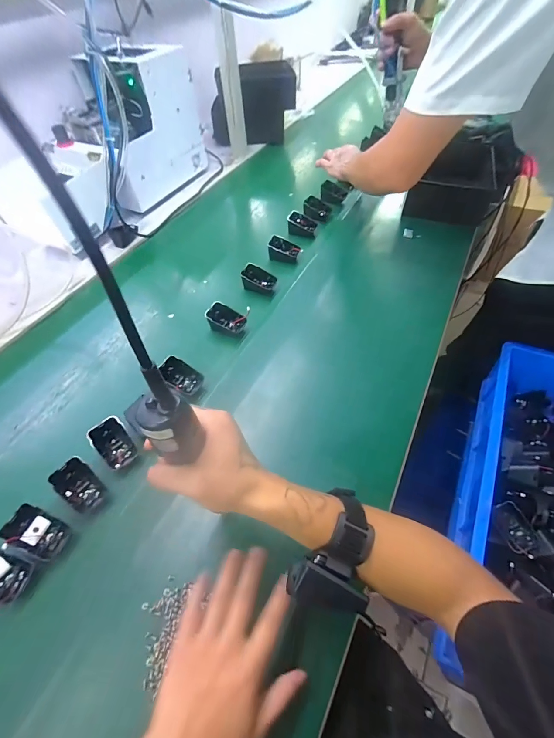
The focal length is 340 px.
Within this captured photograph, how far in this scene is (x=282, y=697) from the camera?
29.5 cm

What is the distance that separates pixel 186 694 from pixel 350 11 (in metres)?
1.969

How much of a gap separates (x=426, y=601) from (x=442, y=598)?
14 mm

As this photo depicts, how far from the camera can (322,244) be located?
0.792 meters

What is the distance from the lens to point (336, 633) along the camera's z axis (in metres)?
0.353

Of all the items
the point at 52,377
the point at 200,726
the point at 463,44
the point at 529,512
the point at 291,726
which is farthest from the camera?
the point at 52,377

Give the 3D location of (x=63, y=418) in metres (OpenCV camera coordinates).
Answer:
(-0.408, 0.094, 0.647)

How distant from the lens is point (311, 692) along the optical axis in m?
0.324

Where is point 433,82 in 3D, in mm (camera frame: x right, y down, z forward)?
(216, -397, 468)

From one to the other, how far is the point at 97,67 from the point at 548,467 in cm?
108.4

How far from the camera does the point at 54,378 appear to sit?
24.46 inches

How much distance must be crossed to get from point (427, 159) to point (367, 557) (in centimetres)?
58.0

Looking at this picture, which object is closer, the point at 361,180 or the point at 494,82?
the point at 494,82

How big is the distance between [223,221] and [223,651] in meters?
0.879

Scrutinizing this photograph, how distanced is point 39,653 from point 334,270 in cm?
89.4

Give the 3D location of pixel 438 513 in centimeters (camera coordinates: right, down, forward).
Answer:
(41.1, 36.8, 86.3)

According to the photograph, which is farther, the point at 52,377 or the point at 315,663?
the point at 52,377

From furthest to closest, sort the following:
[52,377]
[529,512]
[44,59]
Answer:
1. [44,59]
2. [52,377]
3. [529,512]

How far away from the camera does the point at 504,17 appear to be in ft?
1.309

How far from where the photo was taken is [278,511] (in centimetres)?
29.4

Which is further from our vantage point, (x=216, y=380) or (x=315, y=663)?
(x=216, y=380)

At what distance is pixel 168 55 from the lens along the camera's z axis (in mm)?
767

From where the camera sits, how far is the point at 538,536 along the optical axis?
0.527 m
